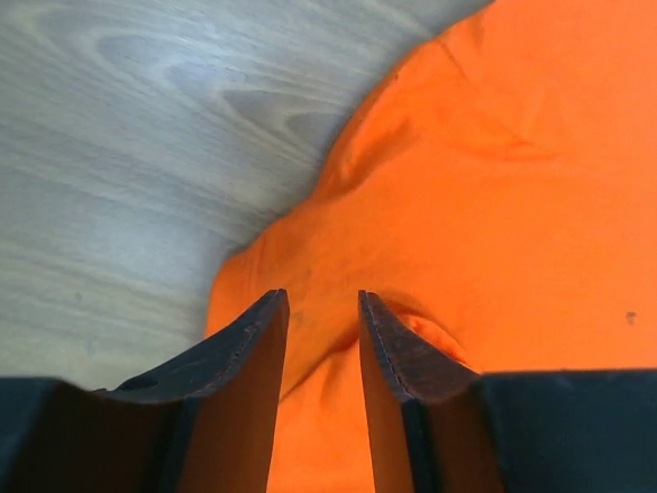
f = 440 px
depth offset the orange cloth @ <517, 200> relative to the spot at <220, 419> = 14.2cm
the spot at <416, 110> depth estimate = 19.0cm
depth reading for the spot at <161, 321> = 20.6cm
estimated depth of the spot at <545, 113> = 20.0cm
the spot at <162, 353> to the spot at <372, 45> depth separation = 2.8cm
Euclidean distance the spot at <416, 110> to the orange cloth @ <517, 200> = 6.8cm
the spot at <113, 326> range from camera = 20.4cm
